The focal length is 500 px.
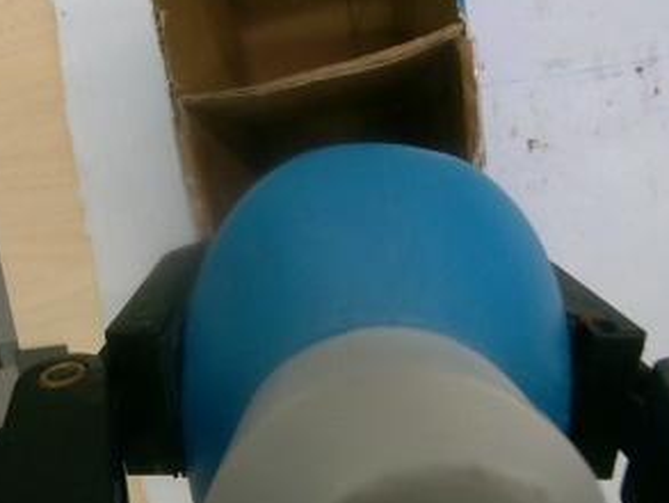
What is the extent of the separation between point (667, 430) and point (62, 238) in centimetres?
38.4

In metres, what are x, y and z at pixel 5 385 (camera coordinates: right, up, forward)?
(-0.752, -0.306, 1.081)

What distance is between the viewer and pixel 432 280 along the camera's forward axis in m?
0.071

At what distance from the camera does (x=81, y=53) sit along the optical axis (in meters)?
0.329

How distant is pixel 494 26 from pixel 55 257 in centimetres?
34.5

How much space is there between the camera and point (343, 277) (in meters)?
0.070

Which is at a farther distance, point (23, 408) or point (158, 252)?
point (158, 252)

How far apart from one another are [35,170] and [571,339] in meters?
0.383

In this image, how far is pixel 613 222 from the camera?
1.060 ft

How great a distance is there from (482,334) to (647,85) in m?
0.316

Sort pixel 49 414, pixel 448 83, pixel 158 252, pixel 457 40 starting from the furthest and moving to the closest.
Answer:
pixel 158 252
pixel 448 83
pixel 457 40
pixel 49 414

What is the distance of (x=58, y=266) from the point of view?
1.189 ft

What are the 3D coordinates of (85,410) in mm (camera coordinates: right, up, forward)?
(-31, -20, 60)

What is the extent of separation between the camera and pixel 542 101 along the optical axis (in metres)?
0.315

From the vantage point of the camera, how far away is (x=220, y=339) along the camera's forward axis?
2.87 inches

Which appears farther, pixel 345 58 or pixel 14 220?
pixel 14 220

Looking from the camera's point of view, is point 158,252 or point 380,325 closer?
point 380,325

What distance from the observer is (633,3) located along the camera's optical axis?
30.7 centimetres

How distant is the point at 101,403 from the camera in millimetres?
62

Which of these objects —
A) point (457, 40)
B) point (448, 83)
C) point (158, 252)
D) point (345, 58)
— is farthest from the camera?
point (158, 252)

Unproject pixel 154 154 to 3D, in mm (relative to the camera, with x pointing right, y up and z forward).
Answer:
(-125, 67, 335)

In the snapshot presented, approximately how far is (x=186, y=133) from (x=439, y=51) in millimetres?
90

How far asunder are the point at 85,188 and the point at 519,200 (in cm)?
29.6
